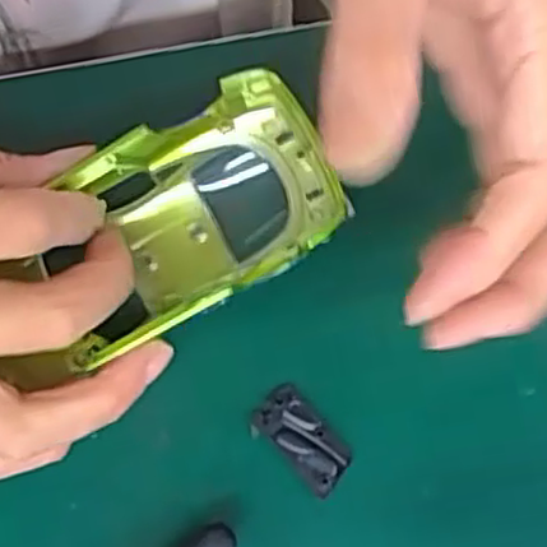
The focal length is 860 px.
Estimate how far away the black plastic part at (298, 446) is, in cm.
26.7
